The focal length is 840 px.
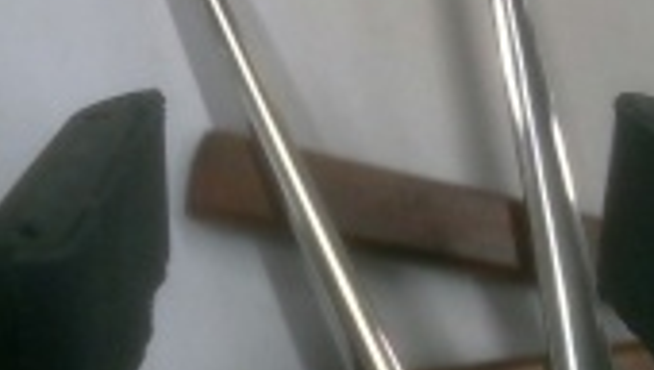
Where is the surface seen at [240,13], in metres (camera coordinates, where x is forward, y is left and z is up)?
(0.161, 0.017, 0.034)

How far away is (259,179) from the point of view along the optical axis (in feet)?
0.471

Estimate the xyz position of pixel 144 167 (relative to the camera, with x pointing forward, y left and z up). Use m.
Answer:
(0.092, 0.020, 0.002)

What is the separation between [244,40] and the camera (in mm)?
159

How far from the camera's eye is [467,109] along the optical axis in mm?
160

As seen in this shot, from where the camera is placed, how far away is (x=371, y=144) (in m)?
0.157

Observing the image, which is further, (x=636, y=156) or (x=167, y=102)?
(x=167, y=102)

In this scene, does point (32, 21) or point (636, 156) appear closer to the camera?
point (636, 156)

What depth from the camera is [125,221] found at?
0.085 metres

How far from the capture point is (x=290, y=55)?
0.159 metres

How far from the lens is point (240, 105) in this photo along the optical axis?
15.6 cm

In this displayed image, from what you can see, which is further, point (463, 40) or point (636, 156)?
point (463, 40)

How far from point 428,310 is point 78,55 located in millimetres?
79

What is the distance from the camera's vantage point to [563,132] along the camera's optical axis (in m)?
0.161

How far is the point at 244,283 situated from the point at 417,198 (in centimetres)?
3.3

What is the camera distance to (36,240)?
0.071m

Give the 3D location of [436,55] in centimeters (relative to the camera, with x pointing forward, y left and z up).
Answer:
(16.2, -2.1, 2.5)

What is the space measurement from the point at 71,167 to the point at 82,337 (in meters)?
0.019

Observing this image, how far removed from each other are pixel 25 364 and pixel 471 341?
0.092 metres

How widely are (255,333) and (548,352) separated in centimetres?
4.8

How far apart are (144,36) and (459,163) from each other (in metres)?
0.064
